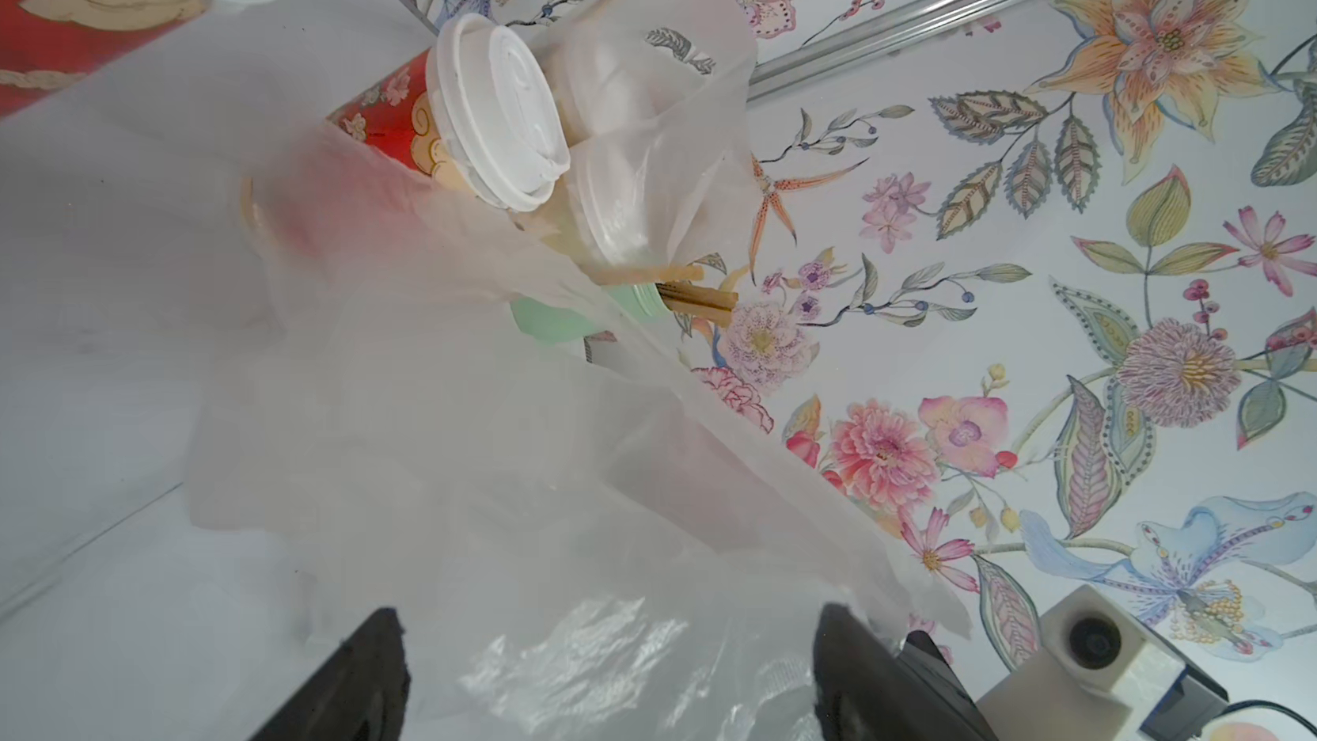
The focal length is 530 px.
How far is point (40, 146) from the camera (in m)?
0.226
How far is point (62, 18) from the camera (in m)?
0.142
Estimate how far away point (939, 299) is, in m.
0.633
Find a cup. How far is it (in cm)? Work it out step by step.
Location: (458, 115)
Endpoints: (430, 176), (508, 29)
Size in the image = √((508 - 430)² + (176 - 29)²) = 166 px
Physical size ≈ 7.7 cm
Depth = focal length × physical size / size in the image = 530 × 7.7 / 166 = 24.6 cm
